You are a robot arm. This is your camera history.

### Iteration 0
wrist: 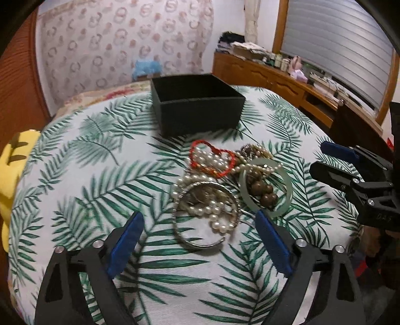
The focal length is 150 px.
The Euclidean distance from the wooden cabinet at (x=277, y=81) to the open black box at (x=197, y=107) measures 1.423 m.
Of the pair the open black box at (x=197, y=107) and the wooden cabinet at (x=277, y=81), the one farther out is the wooden cabinet.
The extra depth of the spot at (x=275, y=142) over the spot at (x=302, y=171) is 0.036 m.
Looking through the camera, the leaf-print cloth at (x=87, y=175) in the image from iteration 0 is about 0.159 m away.

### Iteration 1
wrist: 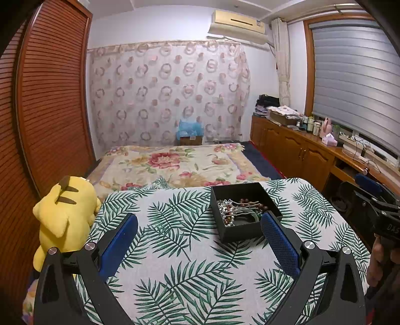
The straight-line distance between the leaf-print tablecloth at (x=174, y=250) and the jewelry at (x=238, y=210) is 0.164 m.
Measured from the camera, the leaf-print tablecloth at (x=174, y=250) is 0.265 m away.
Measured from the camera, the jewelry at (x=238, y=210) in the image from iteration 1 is 0.332 m away.
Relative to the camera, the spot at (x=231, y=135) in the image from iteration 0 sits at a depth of 0.231 m.
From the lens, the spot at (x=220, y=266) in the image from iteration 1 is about 0.238 m away.
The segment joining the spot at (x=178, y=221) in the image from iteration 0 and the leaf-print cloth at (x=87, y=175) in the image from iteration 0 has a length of 0.131 m.
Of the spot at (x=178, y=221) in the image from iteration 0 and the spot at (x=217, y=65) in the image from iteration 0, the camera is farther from the spot at (x=217, y=65) in the image from iteration 0.
